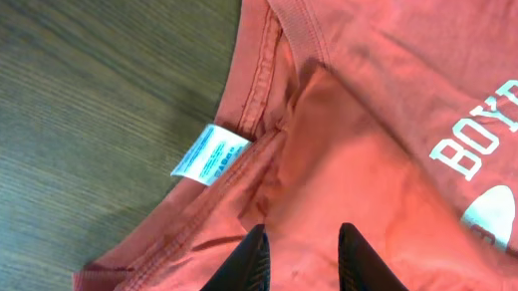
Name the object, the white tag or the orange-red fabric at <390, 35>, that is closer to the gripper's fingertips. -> The white tag
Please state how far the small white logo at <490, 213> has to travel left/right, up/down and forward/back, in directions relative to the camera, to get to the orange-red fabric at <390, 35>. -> Left 3.4 inches, up 5.0 inches and back 1.3 inches
